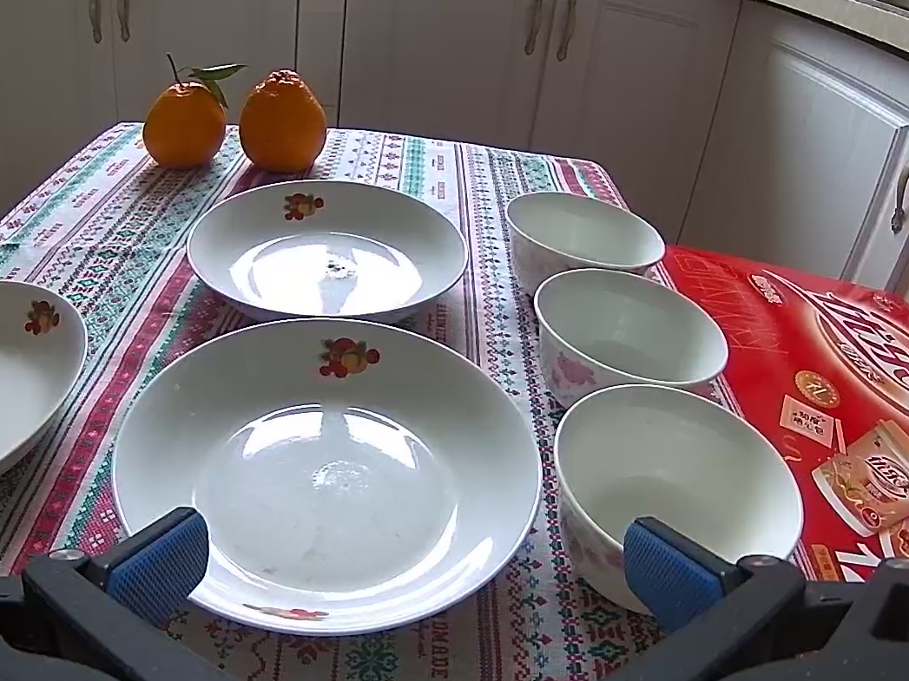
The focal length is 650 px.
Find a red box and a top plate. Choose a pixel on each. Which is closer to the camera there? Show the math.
Red box: pixel (891, 441), depth: about 37.4 cm
Top plate: pixel (293, 249), depth: about 44.7 cm
Comparison: 37.4 < 44.7
Closer to the camera: red box
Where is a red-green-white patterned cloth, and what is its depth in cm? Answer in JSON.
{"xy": [100, 233], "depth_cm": 45.2}
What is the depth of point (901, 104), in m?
0.615
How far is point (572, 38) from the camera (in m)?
1.068
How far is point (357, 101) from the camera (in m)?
1.147
